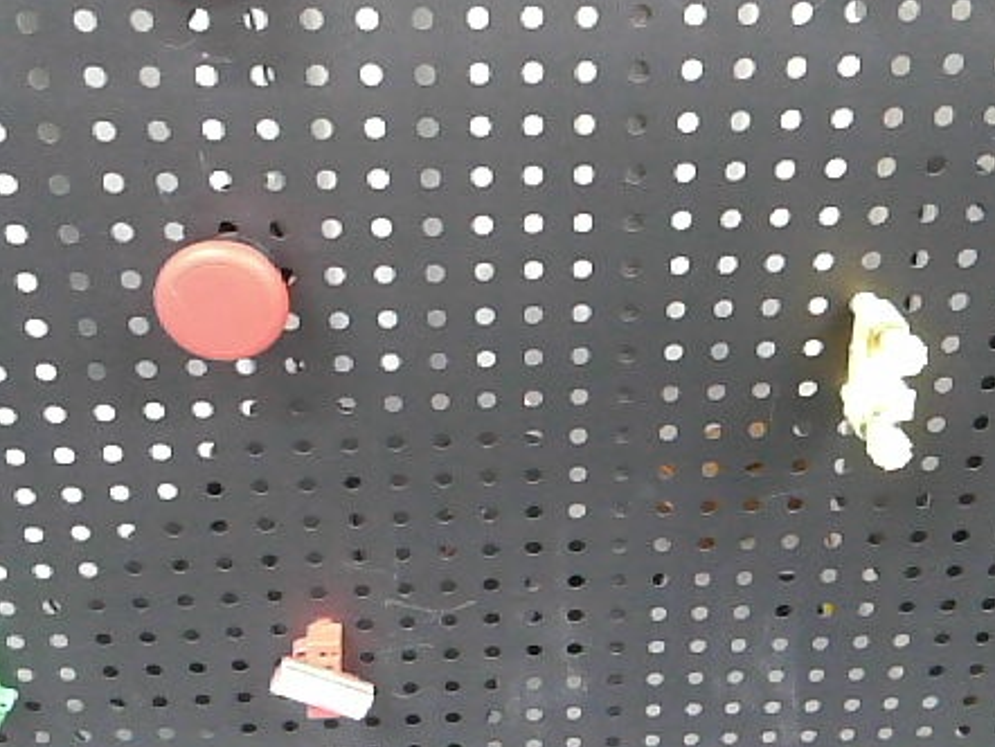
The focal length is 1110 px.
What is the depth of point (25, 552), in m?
0.392
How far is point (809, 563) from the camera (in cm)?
41.3
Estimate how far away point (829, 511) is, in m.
0.405
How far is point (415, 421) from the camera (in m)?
0.380
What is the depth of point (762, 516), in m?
0.403
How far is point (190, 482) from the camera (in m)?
0.382
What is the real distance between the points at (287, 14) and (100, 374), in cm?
13.3
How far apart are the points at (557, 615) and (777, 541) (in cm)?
8.7
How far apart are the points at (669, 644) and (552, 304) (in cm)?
14.9
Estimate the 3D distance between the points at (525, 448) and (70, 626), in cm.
18.2
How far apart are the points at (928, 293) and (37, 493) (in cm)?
31.1
